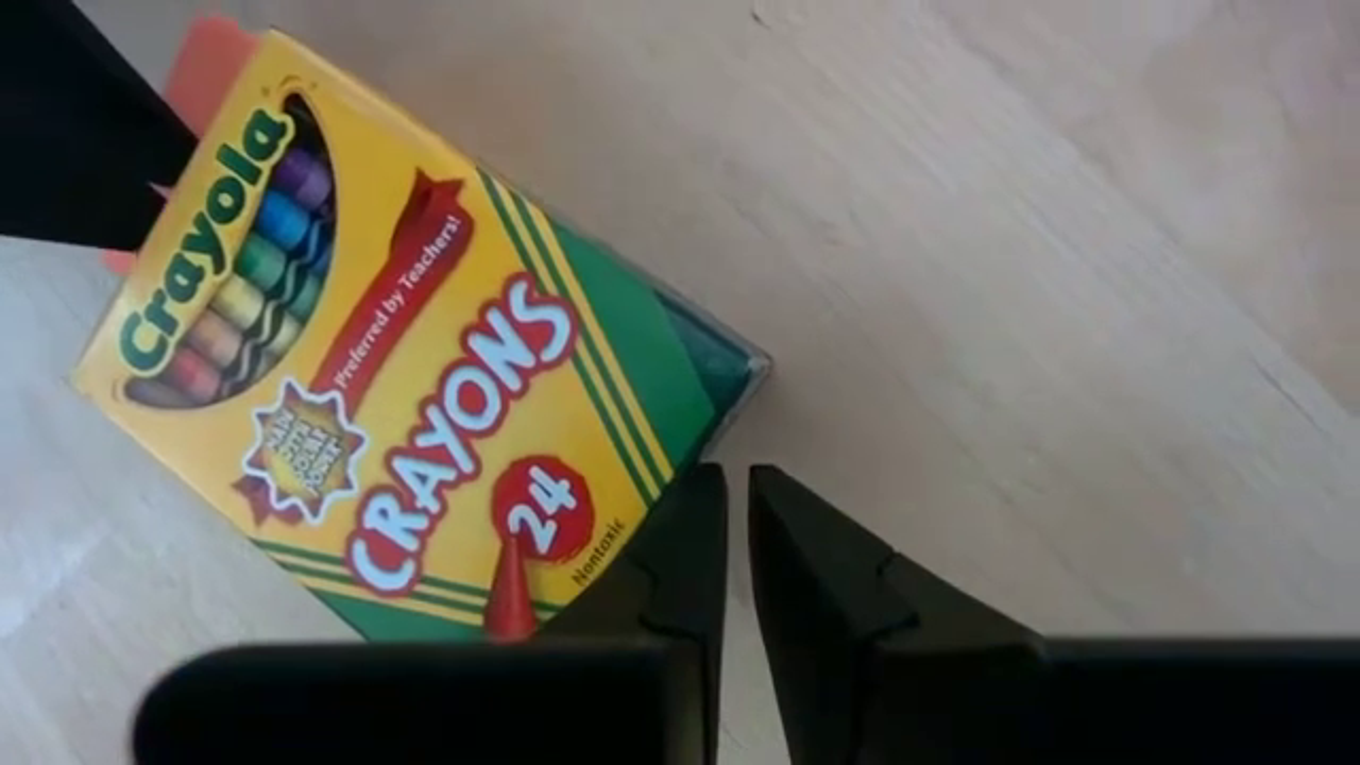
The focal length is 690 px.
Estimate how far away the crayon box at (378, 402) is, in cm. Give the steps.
Real size ≈ 7.0 cm
Opposite edges: (274, 557), (519, 194)
Size in pixels = √((519 − 274)² + (557 − 194)²) = 438 px
Depth = focal length × real size / size in pixels = 690 × 7.0 / 438 = 11.0 cm
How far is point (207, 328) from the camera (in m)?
0.11
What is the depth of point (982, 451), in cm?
11.7
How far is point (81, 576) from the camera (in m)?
0.16
